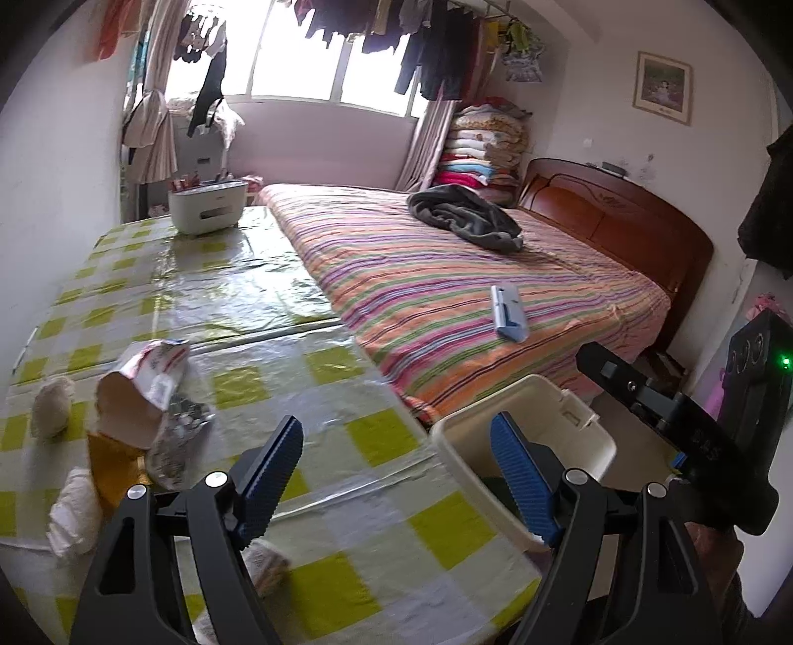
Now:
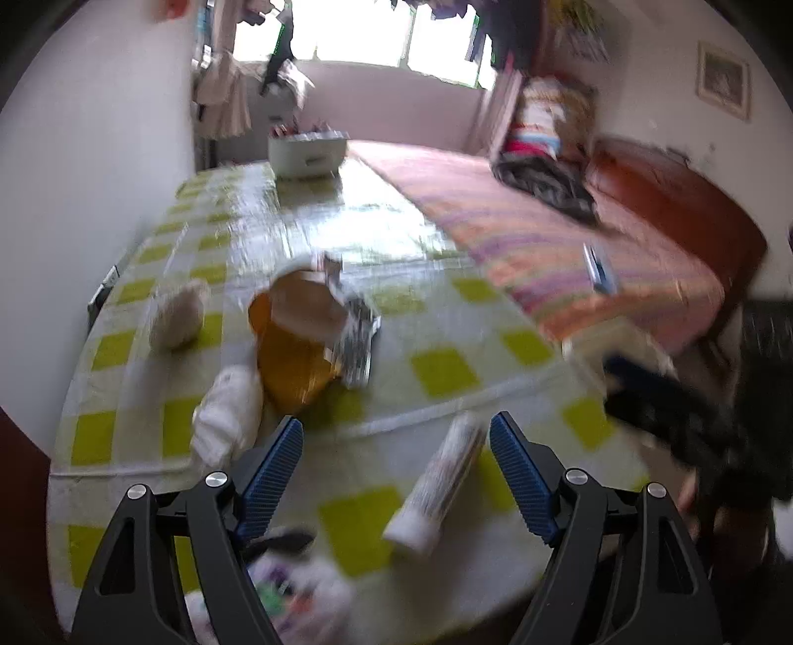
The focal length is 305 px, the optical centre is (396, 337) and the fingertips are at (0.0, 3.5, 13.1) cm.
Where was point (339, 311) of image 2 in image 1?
[155, 414]
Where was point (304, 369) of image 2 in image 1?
[123, 476]
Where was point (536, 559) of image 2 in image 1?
out of view
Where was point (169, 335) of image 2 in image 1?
[42, 427]
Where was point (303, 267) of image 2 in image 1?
[119, 369]
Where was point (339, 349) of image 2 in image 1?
[150, 457]
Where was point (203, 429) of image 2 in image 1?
[53, 525]
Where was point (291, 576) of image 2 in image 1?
out of view
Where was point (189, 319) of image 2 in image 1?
[54, 414]
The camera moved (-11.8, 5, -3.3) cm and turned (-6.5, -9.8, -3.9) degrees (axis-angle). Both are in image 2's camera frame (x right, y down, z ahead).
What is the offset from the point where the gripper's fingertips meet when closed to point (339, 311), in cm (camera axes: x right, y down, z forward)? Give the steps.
Same point in image 1: (155, 414)
Lens distortion: too large to triangulate
Estimated depth ≈ 25.6 cm
Right of the camera = (x - centre x) * depth / focal length = (339 - 396) * 25.6 / 305 = -4.8 cm
Down from the camera = (y - centre y) * depth / focal length = (311 - 337) * 25.6 / 305 = -2.2 cm
From the fingertips = (right, down, depth) - fingertips = (-4.8, -2.2, 25.6) - (0.0, 3.5, 13.1) = (-4.8, -5.7, 12.5) cm
Between the fingers? no
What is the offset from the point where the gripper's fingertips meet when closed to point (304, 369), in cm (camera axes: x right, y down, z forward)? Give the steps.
Same point in image 1: (123, 476)
Lens distortion: too large to triangulate
Estimated depth ≈ 21.7 cm
Right of the camera ≈ -6.8 cm
Down from the camera ≈ 2.4 cm
From the fingertips = (right, down, depth) - fingertips = (-6.8, 2.4, 21.7) - (0.0, 3.5, 13.1) = (-6.8, -1.1, 8.6) cm
Between the fingers? no
